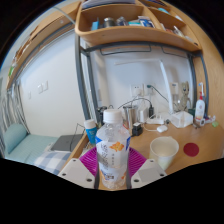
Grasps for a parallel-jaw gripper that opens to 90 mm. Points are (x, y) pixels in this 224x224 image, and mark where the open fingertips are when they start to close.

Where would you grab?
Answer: [[129, 130], [145, 130]]

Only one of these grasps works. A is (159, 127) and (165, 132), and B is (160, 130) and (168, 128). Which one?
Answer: A

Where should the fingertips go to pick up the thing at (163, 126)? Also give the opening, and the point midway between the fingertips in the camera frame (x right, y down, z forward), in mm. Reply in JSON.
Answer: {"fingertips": [[156, 132], [168, 128]], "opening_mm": 86, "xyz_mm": [257, 96, 388]}

